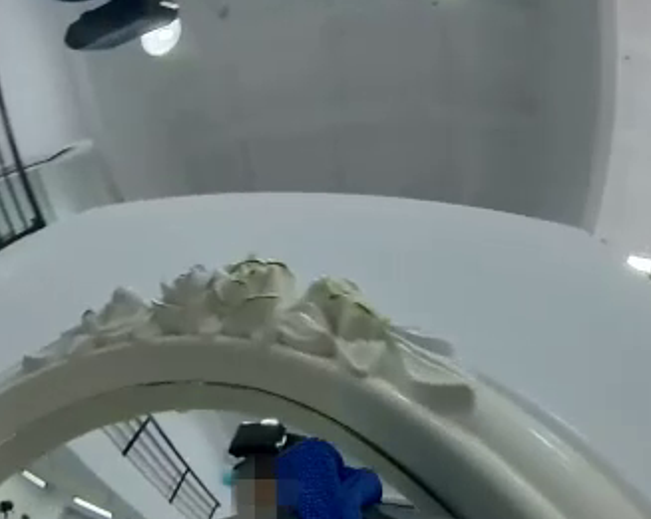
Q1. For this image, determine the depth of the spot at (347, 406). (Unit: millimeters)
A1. Depth: 131 millimeters.

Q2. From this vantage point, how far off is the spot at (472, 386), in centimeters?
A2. Depth: 10.6 centimeters.

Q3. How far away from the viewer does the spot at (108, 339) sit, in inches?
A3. It's about 7.2 inches away.

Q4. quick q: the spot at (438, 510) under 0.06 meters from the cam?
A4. Nope

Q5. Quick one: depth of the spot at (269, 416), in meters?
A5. Around 0.167 meters.

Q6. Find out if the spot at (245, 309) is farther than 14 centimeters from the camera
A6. Yep

